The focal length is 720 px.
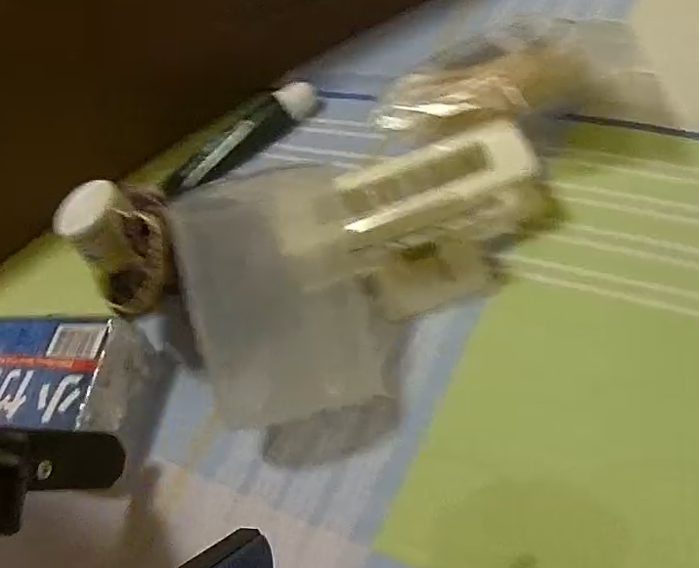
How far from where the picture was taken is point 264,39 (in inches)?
12.60

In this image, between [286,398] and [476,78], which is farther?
[476,78]

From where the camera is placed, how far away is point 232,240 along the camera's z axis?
211mm

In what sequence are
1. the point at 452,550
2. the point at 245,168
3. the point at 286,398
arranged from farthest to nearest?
the point at 245,168
the point at 286,398
the point at 452,550

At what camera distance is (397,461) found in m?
0.205

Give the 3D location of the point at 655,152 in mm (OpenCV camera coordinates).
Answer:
(104, -48, 235)

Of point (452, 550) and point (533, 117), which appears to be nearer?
point (452, 550)

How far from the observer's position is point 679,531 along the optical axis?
16.3 centimetres

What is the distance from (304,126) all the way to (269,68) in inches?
1.67

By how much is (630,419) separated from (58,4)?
0.264 metres

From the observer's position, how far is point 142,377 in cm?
25.5

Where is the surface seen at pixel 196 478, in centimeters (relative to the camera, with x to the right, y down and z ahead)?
(-5.1, 6.1, 22.9)

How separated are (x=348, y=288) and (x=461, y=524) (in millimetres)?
73

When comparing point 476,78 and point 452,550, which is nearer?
point 452,550

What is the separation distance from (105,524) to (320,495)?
83 mm

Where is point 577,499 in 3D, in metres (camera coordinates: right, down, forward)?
(0.059, 0.056, 0.179)

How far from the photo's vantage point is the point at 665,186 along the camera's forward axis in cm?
22.5

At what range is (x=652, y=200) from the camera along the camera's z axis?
223 millimetres

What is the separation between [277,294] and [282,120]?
0.417ft

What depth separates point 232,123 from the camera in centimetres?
31.5

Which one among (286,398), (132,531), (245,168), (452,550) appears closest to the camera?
(452,550)

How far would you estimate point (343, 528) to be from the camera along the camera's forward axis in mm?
199

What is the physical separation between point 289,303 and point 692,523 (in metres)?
0.125
